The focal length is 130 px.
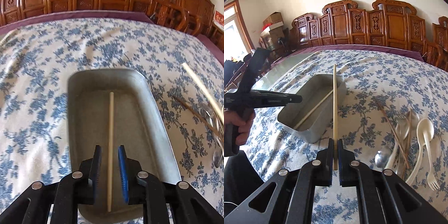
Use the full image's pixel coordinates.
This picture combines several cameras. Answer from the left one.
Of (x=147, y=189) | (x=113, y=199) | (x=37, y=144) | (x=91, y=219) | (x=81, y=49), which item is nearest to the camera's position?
(x=147, y=189)

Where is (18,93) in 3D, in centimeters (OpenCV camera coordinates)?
(-19.4, -4.1, 22.6)

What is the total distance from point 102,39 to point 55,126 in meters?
0.303

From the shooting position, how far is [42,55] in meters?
0.296

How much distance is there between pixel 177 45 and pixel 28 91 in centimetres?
52.8

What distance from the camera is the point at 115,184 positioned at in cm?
16.6

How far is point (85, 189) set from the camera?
70 millimetres

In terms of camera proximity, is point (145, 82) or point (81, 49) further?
point (81, 49)

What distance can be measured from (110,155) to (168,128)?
11.9cm

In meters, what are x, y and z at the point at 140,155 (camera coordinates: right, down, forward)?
(0.044, 0.068, 0.193)

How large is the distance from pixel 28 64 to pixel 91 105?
215mm

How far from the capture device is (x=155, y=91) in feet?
0.891

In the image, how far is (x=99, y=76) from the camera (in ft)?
0.708

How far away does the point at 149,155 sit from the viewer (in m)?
0.196

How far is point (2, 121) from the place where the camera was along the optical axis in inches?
7.40

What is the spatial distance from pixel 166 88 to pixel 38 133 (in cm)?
27.4

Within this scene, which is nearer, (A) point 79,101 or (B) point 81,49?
(A) point 79,101

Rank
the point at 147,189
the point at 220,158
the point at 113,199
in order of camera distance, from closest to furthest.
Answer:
the point at 147,189 → the point at 113,199 → the point at 220,158

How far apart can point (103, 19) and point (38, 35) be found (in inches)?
11.02

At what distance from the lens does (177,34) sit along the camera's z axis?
518 mm

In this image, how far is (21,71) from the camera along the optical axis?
0.256m

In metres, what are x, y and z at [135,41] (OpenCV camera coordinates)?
(0.076, -0.225, 0.381)
